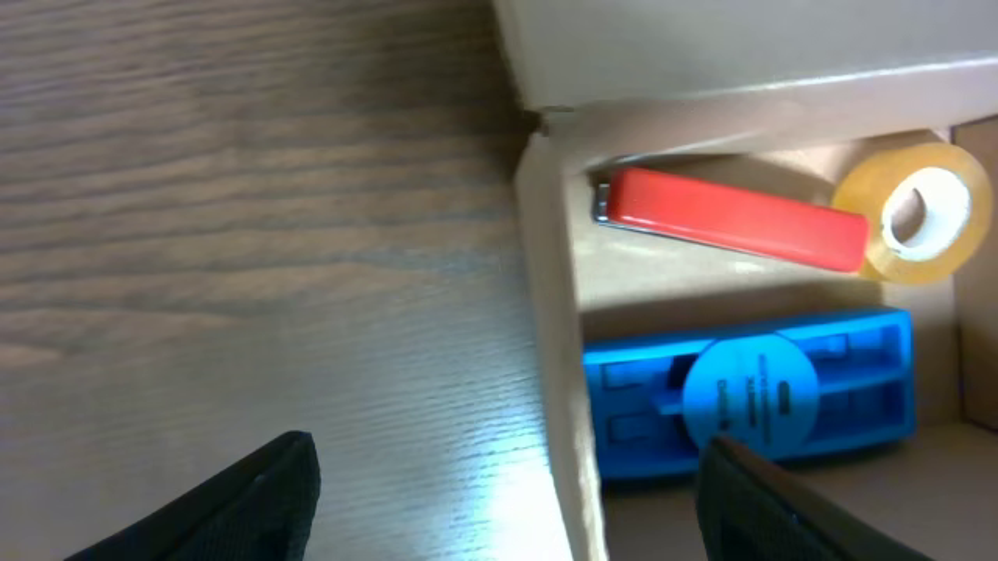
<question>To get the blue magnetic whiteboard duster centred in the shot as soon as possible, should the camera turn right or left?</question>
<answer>right</answer>
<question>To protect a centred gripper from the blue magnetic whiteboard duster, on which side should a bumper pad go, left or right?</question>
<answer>right</answer>
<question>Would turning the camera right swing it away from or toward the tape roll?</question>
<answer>toward</answer>
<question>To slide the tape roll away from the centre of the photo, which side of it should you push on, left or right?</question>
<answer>left</answer>
